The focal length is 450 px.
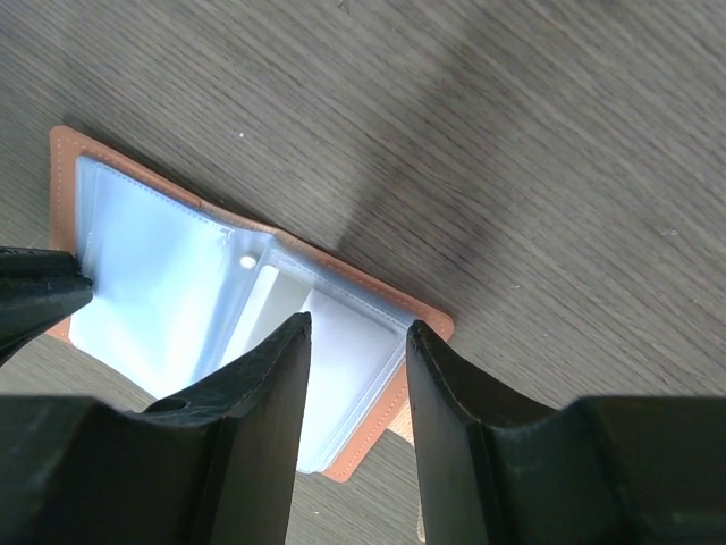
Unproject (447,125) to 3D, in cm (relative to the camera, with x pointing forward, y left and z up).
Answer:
(13.4, -2.5, 4.4)

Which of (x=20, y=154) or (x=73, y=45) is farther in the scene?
(x=20, y=154)

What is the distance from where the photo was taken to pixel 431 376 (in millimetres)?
93

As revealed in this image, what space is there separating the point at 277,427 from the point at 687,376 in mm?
147

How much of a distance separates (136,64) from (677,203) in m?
0.176

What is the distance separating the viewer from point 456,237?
15.0cm

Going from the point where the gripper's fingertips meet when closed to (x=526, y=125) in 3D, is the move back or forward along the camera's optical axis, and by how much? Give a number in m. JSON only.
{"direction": "back", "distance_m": 0.019}

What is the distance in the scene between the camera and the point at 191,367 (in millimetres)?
191

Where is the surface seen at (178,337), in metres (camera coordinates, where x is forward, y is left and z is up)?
(0.184, 0.077, -0.027)

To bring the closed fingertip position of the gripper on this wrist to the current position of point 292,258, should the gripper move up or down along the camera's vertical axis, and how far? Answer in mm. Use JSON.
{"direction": "up", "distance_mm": 23}

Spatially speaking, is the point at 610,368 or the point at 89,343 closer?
the point at 610,368

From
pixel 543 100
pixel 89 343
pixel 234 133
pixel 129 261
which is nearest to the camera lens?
pixel 543 100

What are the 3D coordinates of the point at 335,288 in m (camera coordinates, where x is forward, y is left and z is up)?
(0.163, 0.011, -0.006)

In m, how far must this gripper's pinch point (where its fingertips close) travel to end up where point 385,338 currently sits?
0.022

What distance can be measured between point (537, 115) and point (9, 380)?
0.278 metres

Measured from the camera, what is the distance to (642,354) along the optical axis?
155 millimetres

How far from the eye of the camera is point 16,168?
17.1 centimetres

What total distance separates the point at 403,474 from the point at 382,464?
10mm

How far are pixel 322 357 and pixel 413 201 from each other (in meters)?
0.071

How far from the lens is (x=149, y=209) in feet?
0.519

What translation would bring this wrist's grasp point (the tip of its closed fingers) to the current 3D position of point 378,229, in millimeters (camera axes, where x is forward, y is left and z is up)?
(4, -7, 32)

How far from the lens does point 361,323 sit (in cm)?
16.6

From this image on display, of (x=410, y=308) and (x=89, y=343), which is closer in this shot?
(x=410, y=308)

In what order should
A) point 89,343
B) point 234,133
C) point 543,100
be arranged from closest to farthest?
point 543,100, point 234,133, point 89,343

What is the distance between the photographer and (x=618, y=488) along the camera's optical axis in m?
0.032

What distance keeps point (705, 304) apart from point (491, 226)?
0.243 feet

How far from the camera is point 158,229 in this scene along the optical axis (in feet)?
0.528
